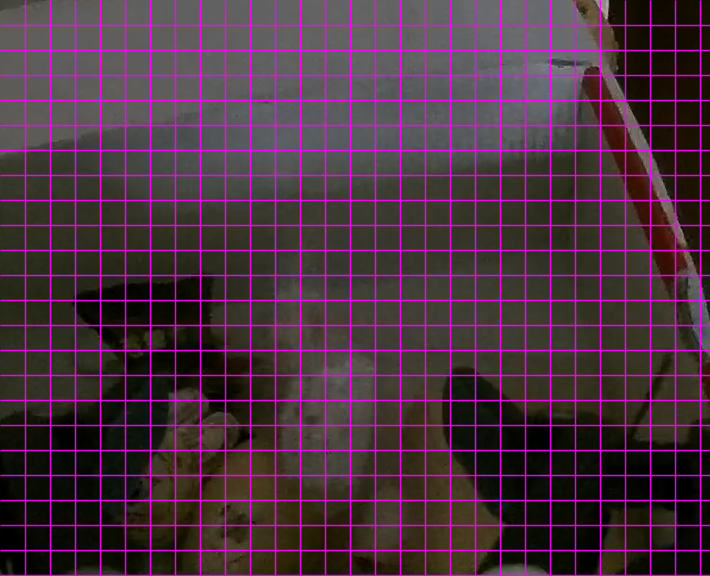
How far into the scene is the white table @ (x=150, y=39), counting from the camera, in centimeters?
About 45.7 cm from the camera.
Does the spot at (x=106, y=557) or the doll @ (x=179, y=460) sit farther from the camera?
Farther: the doll @ (x=179, y=460)
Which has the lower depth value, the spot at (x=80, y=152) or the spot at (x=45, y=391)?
The spot at (x=80, y=152) is the nearer one.
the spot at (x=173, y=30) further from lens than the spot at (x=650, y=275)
yes
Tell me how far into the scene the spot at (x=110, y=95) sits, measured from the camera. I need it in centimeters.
Roughly 42.7 cm.
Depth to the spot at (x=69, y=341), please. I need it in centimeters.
Depth: 31.8 cm.
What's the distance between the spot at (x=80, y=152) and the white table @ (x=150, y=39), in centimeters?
Close to 24.9 cm.
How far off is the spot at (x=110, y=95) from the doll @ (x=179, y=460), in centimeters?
It's about 28.4 cm.
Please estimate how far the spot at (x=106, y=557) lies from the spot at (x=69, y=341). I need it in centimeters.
I get 27.7 cm.
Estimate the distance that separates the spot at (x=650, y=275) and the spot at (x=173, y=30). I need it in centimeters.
Looks like 38.0 cm.
